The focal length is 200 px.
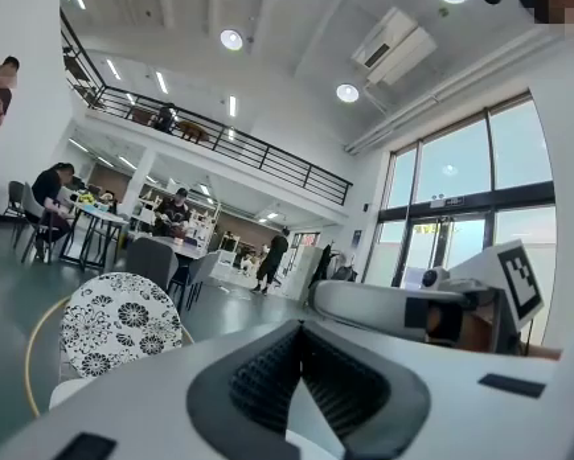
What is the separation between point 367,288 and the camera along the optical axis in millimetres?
118

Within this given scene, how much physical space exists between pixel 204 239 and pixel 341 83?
4804mm

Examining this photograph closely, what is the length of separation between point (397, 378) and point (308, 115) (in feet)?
18.465

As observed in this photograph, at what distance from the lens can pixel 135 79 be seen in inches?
155.89

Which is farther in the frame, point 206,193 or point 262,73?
point 206,193

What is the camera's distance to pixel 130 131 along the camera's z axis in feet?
11.835

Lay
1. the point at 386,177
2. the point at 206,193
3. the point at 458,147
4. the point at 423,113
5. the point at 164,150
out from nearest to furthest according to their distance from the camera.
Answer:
the point at 458,147 → the point at 423,113 → the point at 164,150 → the point at 386,177 → the point at 206,193

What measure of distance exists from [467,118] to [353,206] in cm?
316.5

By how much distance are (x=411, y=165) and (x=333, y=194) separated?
6.692ft

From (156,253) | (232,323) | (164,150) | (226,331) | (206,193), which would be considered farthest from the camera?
(206,193)

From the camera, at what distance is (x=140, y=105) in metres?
3.781

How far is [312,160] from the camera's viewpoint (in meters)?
4.967

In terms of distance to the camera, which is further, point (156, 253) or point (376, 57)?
point (376, 57)

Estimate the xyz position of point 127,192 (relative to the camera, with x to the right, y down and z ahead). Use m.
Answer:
(-3.476, -0.798, 3.661)

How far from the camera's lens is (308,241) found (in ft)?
18.420

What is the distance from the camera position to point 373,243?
165.27 inches

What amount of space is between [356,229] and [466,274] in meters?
4.640

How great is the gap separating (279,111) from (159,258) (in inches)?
180.66

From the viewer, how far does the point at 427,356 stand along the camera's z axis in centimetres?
6.2

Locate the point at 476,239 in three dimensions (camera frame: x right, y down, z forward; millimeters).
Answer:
(2730, 164, 2216)

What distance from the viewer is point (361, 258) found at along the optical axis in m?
4.123

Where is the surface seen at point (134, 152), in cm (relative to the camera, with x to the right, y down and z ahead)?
(-383.2, -190.7, 411.0)

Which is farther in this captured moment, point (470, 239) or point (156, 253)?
point (470, 239)
